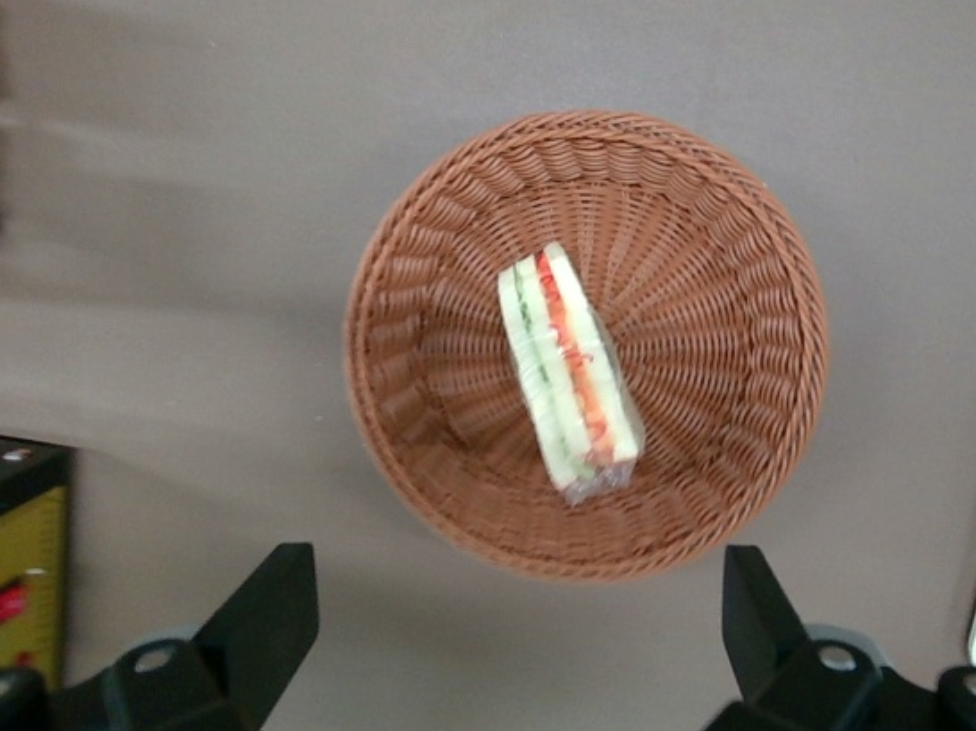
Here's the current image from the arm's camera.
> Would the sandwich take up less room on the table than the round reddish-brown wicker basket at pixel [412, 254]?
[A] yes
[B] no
A
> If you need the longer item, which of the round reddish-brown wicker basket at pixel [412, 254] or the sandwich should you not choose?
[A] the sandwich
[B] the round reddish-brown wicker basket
A
